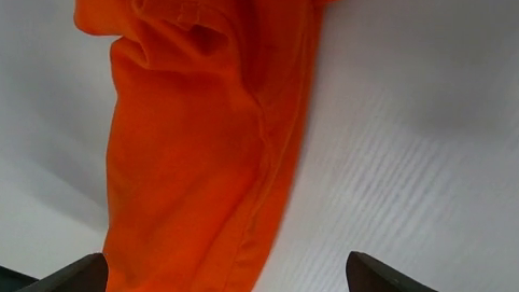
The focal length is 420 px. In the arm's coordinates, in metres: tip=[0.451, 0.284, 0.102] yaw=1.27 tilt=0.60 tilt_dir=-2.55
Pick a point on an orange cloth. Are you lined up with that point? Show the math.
Orange cloth: pixel (218, 23)
Where the gripper would land if lowered straight down: (305, 171)
Gap right in the picture ~ -0.019 m
Gap up in the picture ~ 0.074 m
Picture right, in the arm's axes = (cos(yaw), sin(yaw)) = (cos(1.27), sin(1.27)) = (0.296, 0.955)
Picture up, in the arm's axes = (-sin(yaw), cos(yaw)) = (-0.955, 0.296)
Move = gap right * picture right + gap up * picture up = -0.019 * (0.296, 0.955) + 0.074 * (-0.955, 0.296) = (-0.076, 0.004) m
Goal = tip + move = (0.451, 0.284) + (-0.076, 0.004) = (0.375, 0.288) m
Distance to move = sqrt((-0.076)**2 + 0.004**2) = 0.076 m
Lined up (within 0.02 m)? 0.076 >= 0.02, so no
